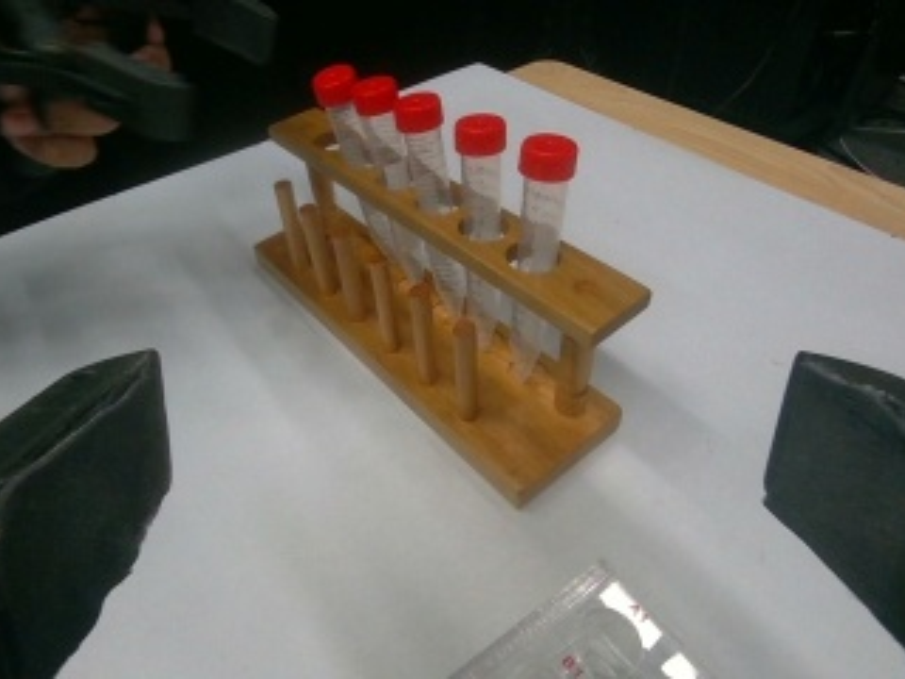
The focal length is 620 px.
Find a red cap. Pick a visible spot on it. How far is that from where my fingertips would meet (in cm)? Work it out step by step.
Where the fingertips would meet: pixel (452, 374), depth ≈ 11.2 cm
Red cap: pixel (547, 148), depth ≈ 22.2 cm
Forward = object depth − fingertip depth = 22.2 − 11.2 = 11.0 cm
Right of the fingertips ≈ 4.3 cm
Down from the fingertips ≈ -7.5 cm
Total distance = √(forward² + right² + down²) = √(11.0² + 4.3² + (-7.5)²) = 14.0 cm
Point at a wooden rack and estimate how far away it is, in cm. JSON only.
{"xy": [521, 428], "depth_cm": 27.9}
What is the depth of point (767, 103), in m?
1.420
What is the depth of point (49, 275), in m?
0.418
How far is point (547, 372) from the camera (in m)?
0.301
